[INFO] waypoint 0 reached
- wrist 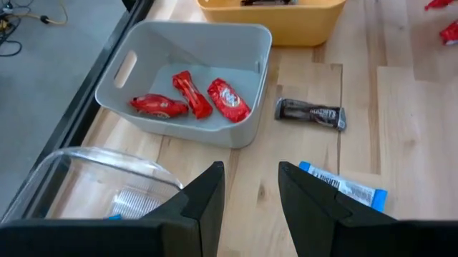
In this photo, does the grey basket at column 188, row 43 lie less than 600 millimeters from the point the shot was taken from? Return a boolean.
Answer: True
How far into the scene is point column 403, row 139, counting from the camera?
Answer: 269 millimeters.
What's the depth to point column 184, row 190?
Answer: 75 millimeters.
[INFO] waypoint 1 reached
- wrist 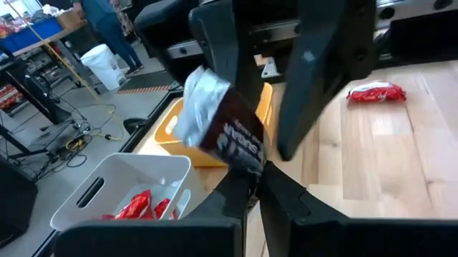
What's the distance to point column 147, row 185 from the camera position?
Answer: 428 millimeters.
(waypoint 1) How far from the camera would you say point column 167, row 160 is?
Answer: 353 millimeters.
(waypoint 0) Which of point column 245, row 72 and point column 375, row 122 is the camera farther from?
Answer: Point column 245, row 72.
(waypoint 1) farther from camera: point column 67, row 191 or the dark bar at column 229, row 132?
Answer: Point column 67, row 191.
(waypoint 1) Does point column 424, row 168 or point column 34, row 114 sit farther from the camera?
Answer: Point column 34, row 114.
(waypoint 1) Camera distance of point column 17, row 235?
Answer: 1825 millimeters.
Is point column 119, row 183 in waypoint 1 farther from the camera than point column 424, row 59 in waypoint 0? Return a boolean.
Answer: True
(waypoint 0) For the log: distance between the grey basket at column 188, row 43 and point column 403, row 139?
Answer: 303 millimeters.
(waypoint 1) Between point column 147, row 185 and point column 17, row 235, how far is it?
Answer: 2205 millimeters.
